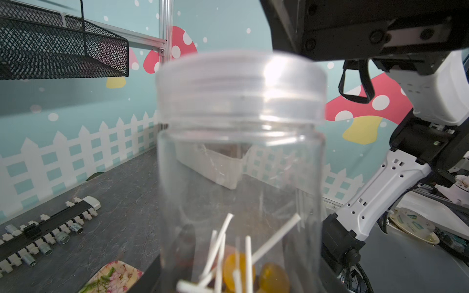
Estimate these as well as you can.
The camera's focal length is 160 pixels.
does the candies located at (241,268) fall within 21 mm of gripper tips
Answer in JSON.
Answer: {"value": false}
